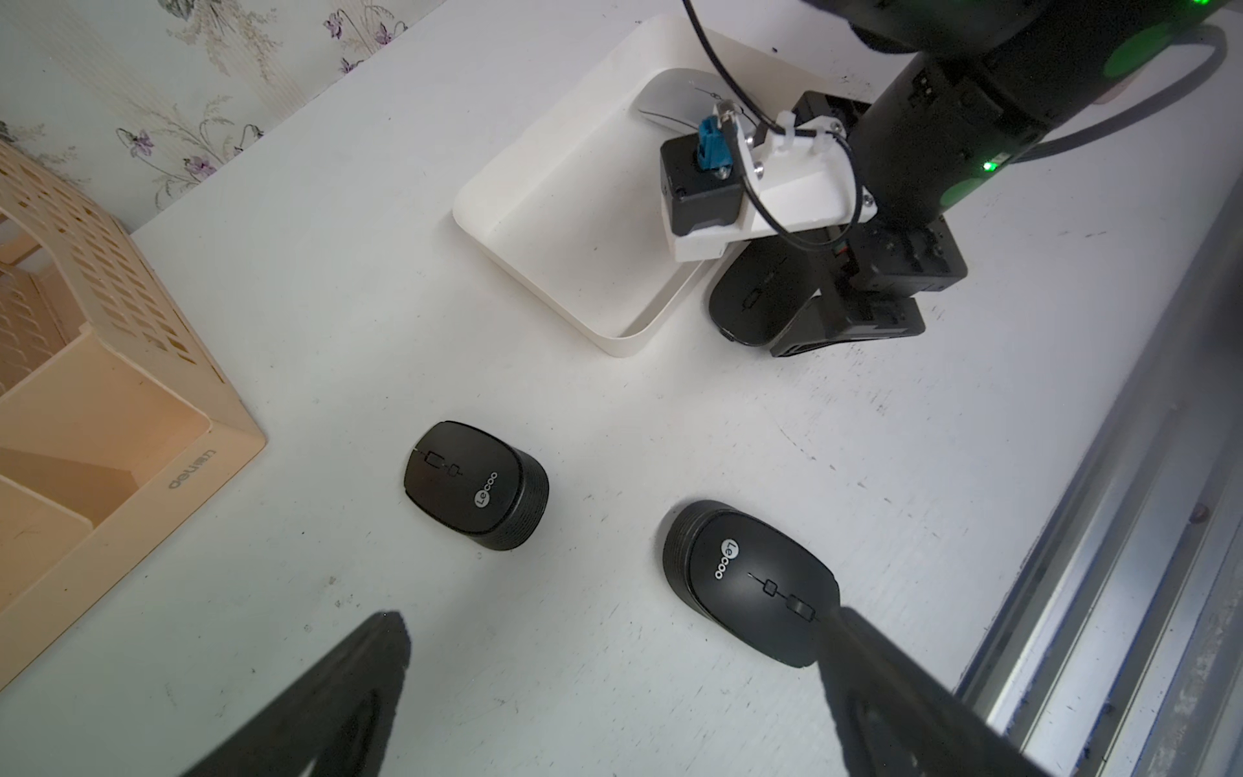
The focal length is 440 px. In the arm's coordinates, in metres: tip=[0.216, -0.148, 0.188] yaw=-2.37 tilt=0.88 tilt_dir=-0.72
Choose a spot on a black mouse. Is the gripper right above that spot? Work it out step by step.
Black mouse: at (740, 570)
Where the gripper would land: (644, 601)
Offset right in the image ≈ 0.054 m
Offset up in the image ≈ 0.015 m
Image right, in the arm's axes = (cos(yaw), sin(yaw)) = (cos(-2.37), sin(-2.37)) = (-0.717, -0.697)
Image up, in the arm's axes = (-sin(yaw), cos(yaw)) = (0.697, -0.717)
Move = offset right × image right + offset up × image up = 0.054 × (-0.717, -0.697) + 0.015 × (0.697, -0.717) = (-0.028, -0.048) m
New position = tip + move = (0.216, -0.148) + (-0.028, -0.048) = (0.188, -0.196) m
Length of the move = √((-0.028)² + (-0.048)²) = 0.056 m
Lined up (within 0.02 m)? 0.056 ≥ 0.02, so no
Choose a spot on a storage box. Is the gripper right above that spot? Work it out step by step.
Storage box: at (127, 427)
Where the gripper would land: (644, 601)
Offset right in the image ≈ -0.344 m
Offset up in the image ≈ 0.100 m
Image right, in the arm's axes = (cos(yaw), sin(yaw)) = (cos(-2.37), sin(-2.37)) = (-0.717, -0.697)
Image up, in the arm's axes = (-sin(yaw), cos(yaw)) = (0.697, -0.717)
Move = offset right × image right + offset up × image up = -0.344 × (-0.717, -0.697) + 0.100 × (0.697, -0.717) = (0.316, 0.168) m
New position = tip + move = (0.216, -0.148) + (0.316, 0.168) = (0.532, 0.020) m
Length of the move = √(0.316² + 0.168²) = 0.358 m
Lined up (within 0.02 m)? 0.358 ≥ 0.02, so no
